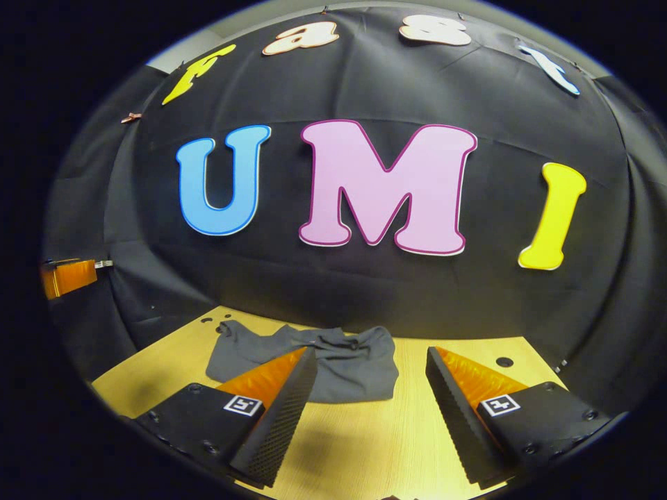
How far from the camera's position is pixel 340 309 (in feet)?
1.937

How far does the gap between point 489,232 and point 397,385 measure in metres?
0.438

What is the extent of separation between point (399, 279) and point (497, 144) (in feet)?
1.378

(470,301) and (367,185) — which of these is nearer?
(367,185)

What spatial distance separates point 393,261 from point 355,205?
0.161 m

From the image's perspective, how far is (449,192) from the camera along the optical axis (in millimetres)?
385

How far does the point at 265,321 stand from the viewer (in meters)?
0.692

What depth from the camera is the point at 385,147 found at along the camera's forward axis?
0.389m

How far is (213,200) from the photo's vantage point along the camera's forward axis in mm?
533

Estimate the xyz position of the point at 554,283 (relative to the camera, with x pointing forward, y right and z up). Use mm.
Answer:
(383, 598, -103)

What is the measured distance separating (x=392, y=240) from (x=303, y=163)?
267mm

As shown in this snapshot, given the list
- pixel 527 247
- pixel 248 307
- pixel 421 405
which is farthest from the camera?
pixel 248 307

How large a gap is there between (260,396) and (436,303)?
0.521m

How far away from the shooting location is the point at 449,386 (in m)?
0.083

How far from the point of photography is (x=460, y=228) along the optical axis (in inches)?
16.06

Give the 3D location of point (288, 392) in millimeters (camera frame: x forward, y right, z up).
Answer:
(93, -27, -82)

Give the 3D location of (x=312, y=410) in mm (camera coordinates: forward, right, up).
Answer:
(334, -60, -357)

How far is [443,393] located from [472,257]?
0.428 meters

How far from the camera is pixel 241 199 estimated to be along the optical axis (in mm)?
501

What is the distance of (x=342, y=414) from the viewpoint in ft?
1.060

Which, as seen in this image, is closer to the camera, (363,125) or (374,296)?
(363,125)

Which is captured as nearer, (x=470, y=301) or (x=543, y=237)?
(x=543, y=237)

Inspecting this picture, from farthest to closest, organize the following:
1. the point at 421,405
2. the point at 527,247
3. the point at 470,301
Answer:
the point at 470,301 > the point at 527,247 > the point at 421,405
